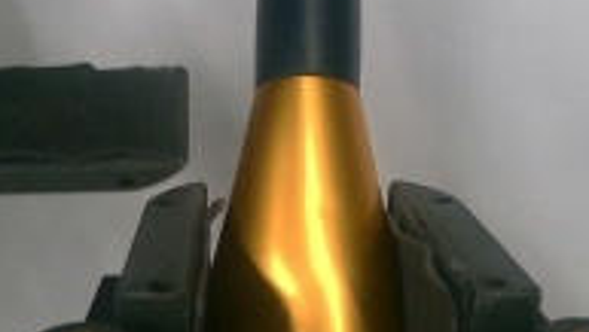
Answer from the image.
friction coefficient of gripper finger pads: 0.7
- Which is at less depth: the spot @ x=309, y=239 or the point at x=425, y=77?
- That would be the spot @ x=309, y=239.
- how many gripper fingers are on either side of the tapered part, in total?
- There are two, one on each side.
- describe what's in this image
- A shiny tapered metallic piece with a dark cylindrical end sits between two dark gripper fingers, with another dark flat object at the left, against a plain light grey background.
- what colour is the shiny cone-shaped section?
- It's a golden orange.
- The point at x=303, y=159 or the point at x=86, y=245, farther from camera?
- The point at x=86, y=245 is the farther one.
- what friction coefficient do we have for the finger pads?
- The finger pads' friction coefficient is 0.7.
